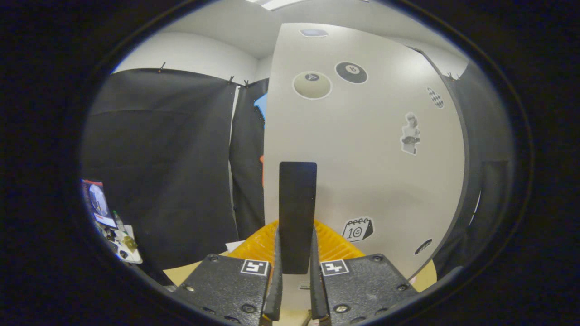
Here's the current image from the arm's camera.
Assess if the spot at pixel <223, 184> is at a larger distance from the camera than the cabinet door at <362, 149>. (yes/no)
Yes
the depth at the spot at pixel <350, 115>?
The depth is 18.1 cm.
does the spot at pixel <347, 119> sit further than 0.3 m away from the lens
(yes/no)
No
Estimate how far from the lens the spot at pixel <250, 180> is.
Somewhere near 99.8 cm.
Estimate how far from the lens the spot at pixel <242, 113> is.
It's 102.8 cm away.
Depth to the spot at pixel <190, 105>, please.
70.9 cm from the camera.
